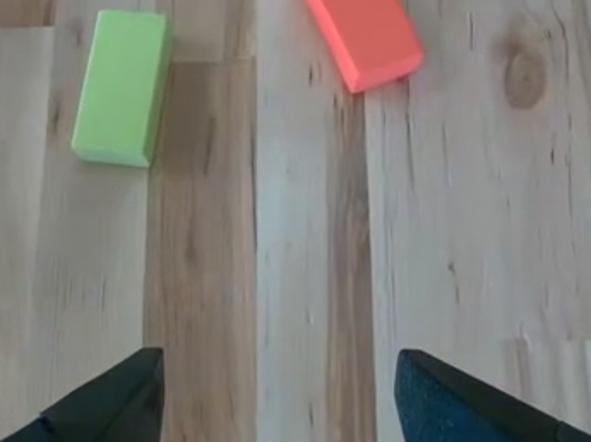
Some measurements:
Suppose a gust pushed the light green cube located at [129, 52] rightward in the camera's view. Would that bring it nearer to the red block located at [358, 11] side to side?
Yes
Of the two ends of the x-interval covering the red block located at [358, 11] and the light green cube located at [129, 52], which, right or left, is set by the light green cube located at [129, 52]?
Left
